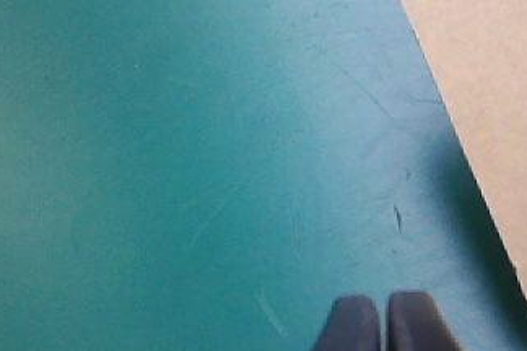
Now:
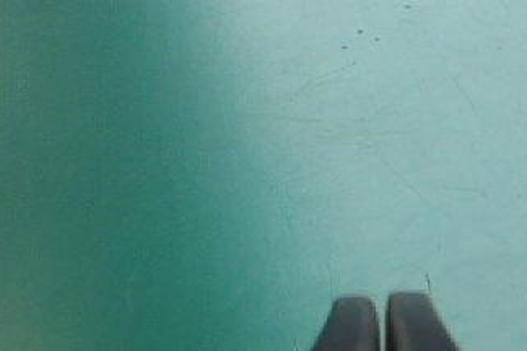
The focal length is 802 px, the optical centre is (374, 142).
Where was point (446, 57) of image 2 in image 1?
out of view
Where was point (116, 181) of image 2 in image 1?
[46, 105]
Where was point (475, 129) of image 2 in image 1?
hidden
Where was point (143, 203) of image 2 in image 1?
[80, 133]
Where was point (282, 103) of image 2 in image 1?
out of view
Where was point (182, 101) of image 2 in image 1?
out of view
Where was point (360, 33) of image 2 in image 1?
out of view
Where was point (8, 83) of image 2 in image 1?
out of view
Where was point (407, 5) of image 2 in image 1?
out of view
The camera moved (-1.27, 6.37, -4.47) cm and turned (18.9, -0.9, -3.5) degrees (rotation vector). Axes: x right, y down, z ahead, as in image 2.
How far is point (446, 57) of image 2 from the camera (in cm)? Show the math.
Match in image 1: out of view, so can't triangulate
Estimated depth ≈ 38.2 cm
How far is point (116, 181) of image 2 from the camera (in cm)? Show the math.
Match in image 1: (46, 105)
Lens distortion: small
Without the rotation = (46, 105) rotated by (-18.9, 0.9, 3.5) degrees = (44, 354)
Shift in y = 354 - 181 = 173 px
Pixels from centre = 354 - 142 = 212 px
Depth = (focal length × move down - pixels from centre × move ahead) / shift = (802 × 6.37 - 212 × (-4.47)) / 173 = (5108.74 - (-947.64)) / 173 = 6056.38 / 173 = 35.0 cm
